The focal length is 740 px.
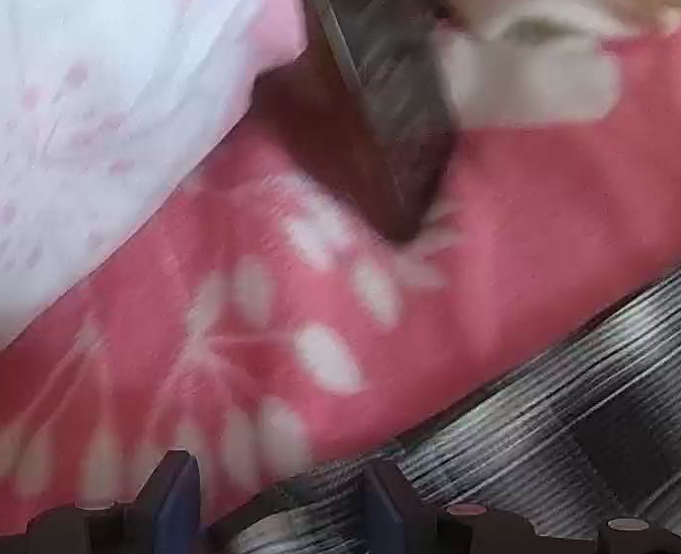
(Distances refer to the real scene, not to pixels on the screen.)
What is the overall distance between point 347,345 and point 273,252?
3.2 centimetres

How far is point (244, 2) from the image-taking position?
0.504 ft

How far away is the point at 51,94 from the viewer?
0.118m

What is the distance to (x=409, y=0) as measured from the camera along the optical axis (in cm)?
23.3

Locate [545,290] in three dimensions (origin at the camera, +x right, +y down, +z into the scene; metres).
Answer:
(0.059, 0.003, 0.206)

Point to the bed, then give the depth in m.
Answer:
(180, 287), 0.187 m

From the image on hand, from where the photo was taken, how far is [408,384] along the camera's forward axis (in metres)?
0.180

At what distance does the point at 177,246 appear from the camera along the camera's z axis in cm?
19.6

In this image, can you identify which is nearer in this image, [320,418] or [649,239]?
[320,418]

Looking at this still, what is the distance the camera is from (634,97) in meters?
0.275

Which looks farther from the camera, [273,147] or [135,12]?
[273,147]

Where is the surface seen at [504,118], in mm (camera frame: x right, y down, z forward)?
(59, -57, 258)

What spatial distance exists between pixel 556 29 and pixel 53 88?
0.749ft

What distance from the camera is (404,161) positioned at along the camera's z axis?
8.46 inches

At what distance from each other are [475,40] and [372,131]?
0.361ft

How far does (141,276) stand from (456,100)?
13.8cm

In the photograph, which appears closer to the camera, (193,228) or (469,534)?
(469,534)

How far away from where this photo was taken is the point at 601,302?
0.679ft
